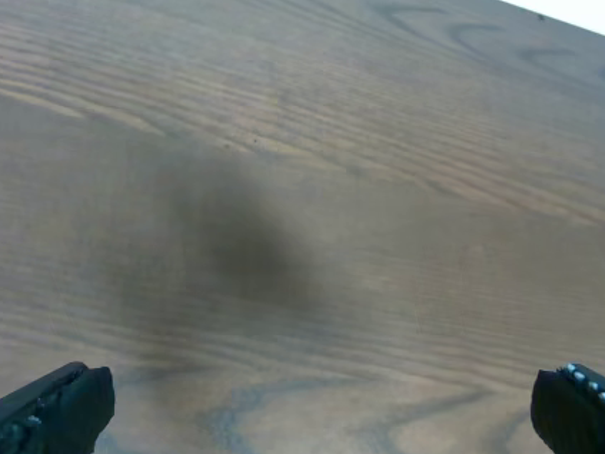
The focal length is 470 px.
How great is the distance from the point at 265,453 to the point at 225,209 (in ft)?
0.587

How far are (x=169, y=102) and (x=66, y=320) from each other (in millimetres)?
198

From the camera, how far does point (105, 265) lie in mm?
330

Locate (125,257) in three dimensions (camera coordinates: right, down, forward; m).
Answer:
(-0.125, 0.021, 0.336)

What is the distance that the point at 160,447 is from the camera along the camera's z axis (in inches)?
11.38

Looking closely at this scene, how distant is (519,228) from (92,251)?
0.378 m

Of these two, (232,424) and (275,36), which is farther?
(275,36)

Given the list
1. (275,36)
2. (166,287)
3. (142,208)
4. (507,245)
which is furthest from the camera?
(275,36)

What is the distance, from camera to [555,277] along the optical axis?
42.9 centimetres

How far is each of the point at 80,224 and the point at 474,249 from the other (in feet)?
1.070

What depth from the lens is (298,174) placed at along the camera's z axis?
15.97 inches

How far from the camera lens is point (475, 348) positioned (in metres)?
0.373

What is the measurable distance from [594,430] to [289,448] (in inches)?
10.35

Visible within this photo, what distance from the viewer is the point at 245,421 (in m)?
0.307

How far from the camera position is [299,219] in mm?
386

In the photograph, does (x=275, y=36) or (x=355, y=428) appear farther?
(x=275, y=36)

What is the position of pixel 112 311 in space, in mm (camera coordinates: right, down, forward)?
(-127, 57, 318)

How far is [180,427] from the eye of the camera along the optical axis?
296mm

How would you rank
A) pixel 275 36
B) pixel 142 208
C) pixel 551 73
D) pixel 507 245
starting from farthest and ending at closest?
pixel 551 73
pixel 275 36
pixel 507 245
pixel 142 208

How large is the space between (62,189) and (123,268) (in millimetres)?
77

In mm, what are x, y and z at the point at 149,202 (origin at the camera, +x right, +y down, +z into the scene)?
(-116, -18, 359)

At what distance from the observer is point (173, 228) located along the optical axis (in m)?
0.355
